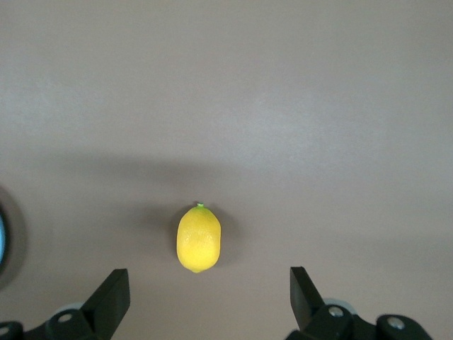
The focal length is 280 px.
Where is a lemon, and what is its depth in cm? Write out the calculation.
Location: (199, 229)
Edges: (198, 203), (198, 272)
Apparent span = 272 - 203 = 69 px
True span ~ 8.9 cm
Distance from the camera = focal length * true span / apparent span = 280 * 8.9 / 69 = 36.1 cm
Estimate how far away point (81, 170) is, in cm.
39.6
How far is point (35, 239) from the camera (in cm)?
40.4
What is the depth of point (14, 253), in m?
0.406
